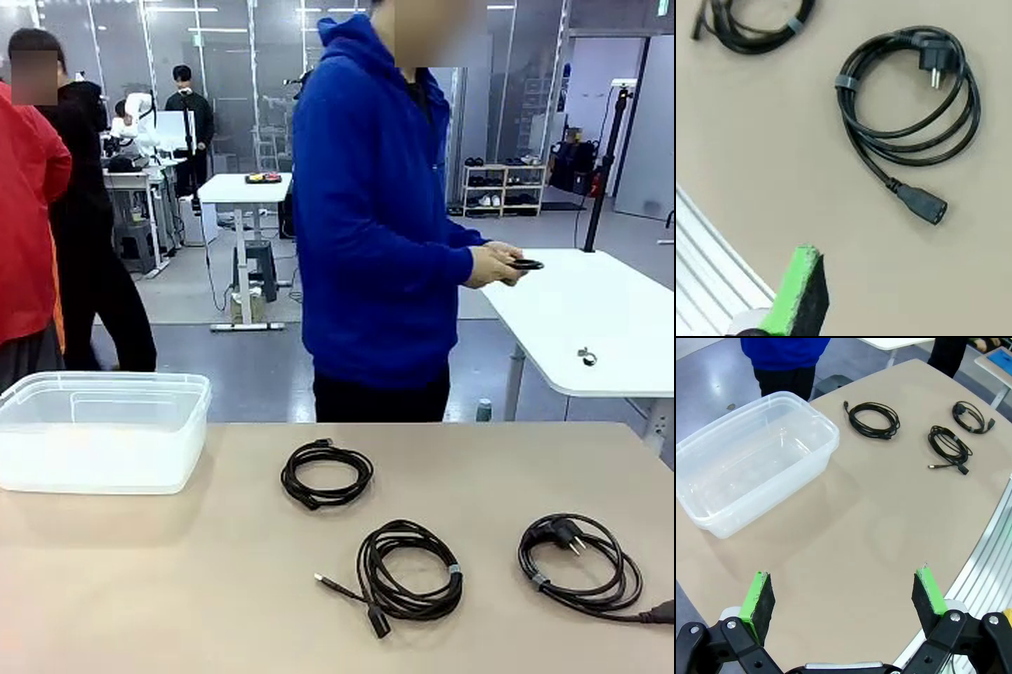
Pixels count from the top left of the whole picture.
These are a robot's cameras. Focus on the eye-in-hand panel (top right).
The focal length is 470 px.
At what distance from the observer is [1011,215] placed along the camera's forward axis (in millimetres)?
402

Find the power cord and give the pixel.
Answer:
[911, 110]

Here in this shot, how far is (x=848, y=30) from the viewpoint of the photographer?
50.2cm

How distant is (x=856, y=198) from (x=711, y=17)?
1.002 feet

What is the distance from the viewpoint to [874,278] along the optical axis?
1.373ft

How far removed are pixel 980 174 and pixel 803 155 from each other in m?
0.174

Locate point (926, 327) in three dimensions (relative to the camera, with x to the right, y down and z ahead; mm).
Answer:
(68, 141, 394)

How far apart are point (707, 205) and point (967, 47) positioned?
1.036 ft

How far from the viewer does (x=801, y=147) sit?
1.553 ft

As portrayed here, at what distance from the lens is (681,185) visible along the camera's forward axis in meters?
0.498

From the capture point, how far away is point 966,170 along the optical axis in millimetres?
425

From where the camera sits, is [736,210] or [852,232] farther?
[736,210]

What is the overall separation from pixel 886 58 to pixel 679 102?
0.813 feet

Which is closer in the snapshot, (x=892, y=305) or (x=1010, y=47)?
(x=892, y=305)

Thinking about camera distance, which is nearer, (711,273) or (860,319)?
(860,319)

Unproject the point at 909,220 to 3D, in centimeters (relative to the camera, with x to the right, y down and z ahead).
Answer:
(5.9, 4.8, 42.5)

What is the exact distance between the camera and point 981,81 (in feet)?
1.460

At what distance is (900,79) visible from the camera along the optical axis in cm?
46.9
